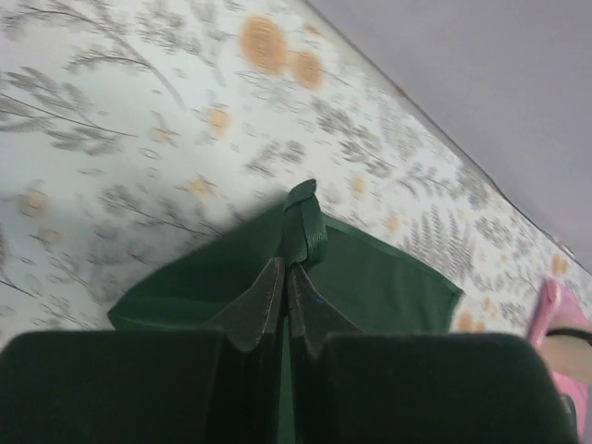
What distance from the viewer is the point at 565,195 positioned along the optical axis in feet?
1.50

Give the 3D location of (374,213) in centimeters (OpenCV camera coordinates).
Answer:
(7.8, -1.1, 33.2)

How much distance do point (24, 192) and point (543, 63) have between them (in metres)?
0.35

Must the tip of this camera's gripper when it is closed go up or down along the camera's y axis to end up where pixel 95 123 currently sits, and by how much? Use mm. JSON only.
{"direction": "up", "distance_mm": 74}

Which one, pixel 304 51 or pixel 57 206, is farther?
pixel 304 51

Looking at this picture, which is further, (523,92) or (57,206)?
(523,92)

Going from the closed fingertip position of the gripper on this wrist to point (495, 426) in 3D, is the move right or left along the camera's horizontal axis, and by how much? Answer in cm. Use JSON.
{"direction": "right", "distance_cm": 1.8}

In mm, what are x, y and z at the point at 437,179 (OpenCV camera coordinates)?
(160, -49, 388)

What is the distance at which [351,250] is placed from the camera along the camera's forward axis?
1.029 ft

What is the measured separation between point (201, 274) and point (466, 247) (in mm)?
334

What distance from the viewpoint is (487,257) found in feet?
1.52

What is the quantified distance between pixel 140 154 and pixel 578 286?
0.80m

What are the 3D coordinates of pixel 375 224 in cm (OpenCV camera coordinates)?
(7.9, -0.1, 33.4)

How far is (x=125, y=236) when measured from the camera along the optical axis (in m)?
0.21

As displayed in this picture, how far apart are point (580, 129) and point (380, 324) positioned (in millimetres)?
254

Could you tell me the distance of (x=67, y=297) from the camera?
194mm

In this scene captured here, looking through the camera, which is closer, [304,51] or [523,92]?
[304,51]

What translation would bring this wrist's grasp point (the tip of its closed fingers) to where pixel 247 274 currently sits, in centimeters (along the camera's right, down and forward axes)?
(-2.7, 1.5, 10.0)

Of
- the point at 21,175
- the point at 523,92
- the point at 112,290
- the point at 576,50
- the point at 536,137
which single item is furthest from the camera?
the point at 536,137

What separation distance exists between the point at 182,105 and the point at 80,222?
9.1cm

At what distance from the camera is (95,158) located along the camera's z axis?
0.20 meters

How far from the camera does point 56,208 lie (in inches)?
7.46

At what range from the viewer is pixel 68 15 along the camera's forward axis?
0.19 meters

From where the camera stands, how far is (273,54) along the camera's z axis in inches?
10.27

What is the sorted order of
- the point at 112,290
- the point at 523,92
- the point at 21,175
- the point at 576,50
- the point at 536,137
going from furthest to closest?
the point at 536,137 → the point at 523,92 → the point at 576,50 → the point at 112,290 → the point at 21,175

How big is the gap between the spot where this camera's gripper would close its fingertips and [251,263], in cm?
10.5

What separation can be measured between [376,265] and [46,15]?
0.29m
